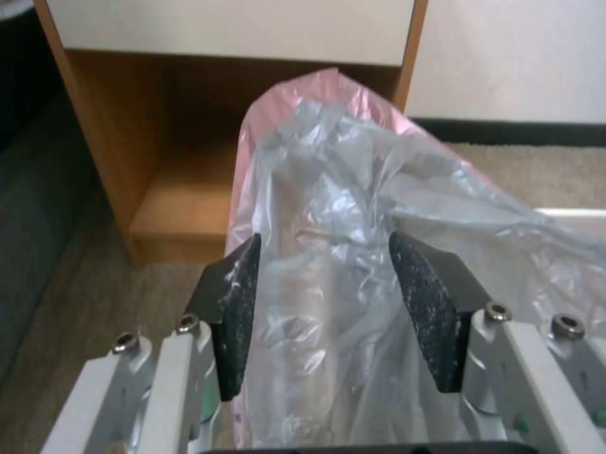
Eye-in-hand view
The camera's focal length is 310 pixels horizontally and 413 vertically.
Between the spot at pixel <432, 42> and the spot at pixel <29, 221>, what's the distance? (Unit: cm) 77.6
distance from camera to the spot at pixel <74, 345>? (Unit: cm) 44.4
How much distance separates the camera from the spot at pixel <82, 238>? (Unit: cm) 54.4
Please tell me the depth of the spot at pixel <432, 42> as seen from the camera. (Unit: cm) 65.9
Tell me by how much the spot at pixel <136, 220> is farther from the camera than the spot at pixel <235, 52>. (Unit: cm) 14.8
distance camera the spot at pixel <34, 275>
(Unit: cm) 46.2
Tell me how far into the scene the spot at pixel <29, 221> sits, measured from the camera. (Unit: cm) 45.4
